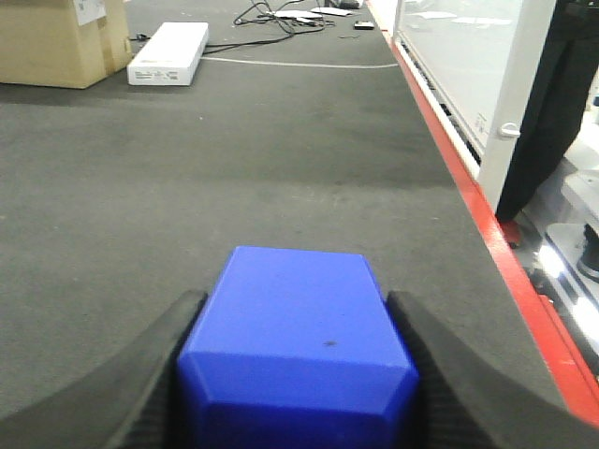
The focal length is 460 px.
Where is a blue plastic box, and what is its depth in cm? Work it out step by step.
Location: (294, 359)
Endpoints: (183, 347), (404, 347)
Span in pixels = 404 - 183 = 221 px
Real span ≈ 4.4 cm
Depth = focal length · real span / span in pixels = 460 · 4.4 / 221 = 9.2 cm
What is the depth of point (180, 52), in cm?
119.6
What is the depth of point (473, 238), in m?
0.587
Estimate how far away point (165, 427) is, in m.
0.080
